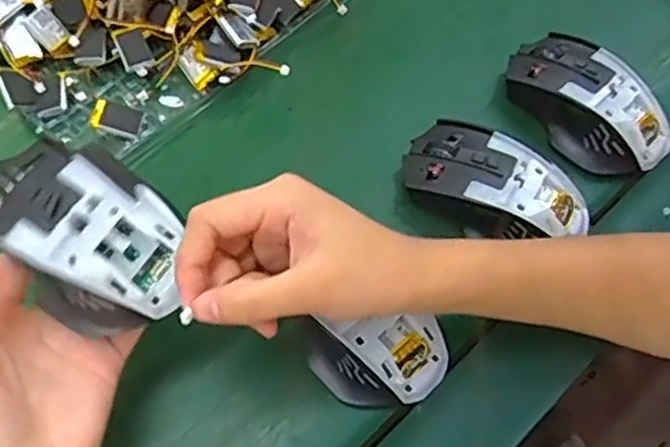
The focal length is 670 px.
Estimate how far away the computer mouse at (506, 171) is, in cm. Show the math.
Endpoints: (410, 146), (588, 231)
Actual size ≈ 12.0 cm
Size in pixels = √((588 - 410)² + (231 - 146)²) = 197 px
Distance from the camera = focal length · actual size / size in pixels = 670 · 12.0 / 197 = 40.8 cm
